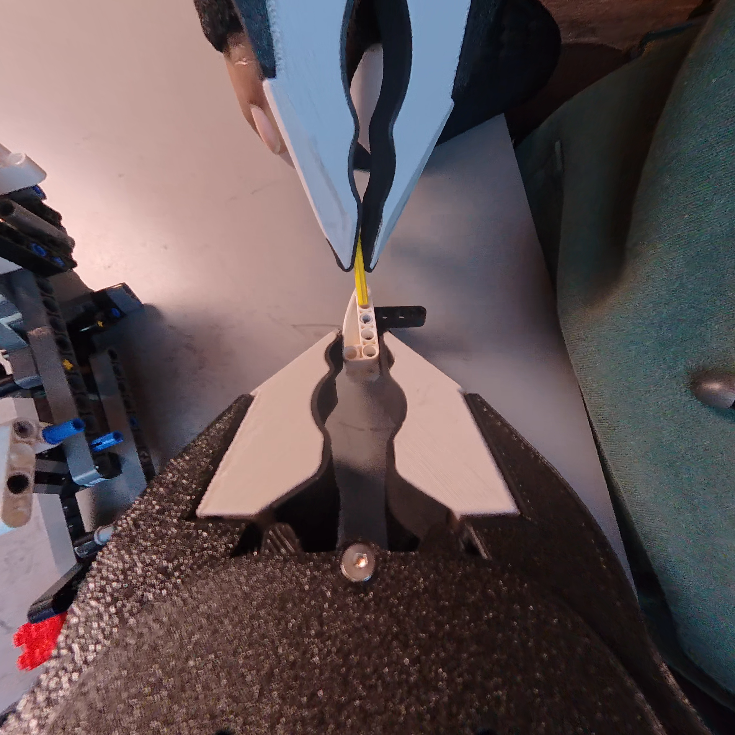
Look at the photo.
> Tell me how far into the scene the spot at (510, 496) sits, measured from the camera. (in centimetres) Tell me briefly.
Somewhere near 6.7cm.
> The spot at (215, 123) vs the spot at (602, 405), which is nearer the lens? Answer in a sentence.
Pretty sure it's the spot at (602, 405).
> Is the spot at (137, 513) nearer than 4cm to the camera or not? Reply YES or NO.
NO
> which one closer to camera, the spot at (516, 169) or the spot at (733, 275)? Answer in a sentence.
The closer one is the spot at (733, 275).
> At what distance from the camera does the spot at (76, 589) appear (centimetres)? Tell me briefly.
About 11.1cm.
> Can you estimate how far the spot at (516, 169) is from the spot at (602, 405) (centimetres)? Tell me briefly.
approx 15.0cm
